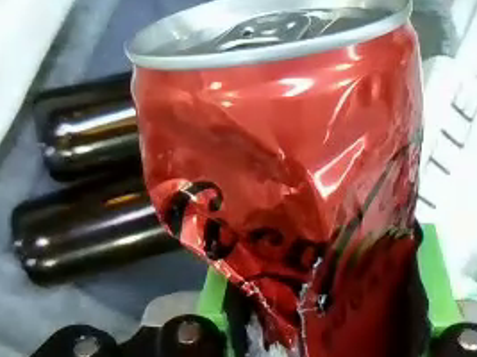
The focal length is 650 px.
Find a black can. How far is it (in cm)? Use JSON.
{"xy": [86, 122], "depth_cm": 34.5}
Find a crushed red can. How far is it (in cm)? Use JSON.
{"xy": [276, 97], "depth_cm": 10.2}
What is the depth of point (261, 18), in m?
0.137
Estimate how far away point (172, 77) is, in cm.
10.7
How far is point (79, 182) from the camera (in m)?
0.363
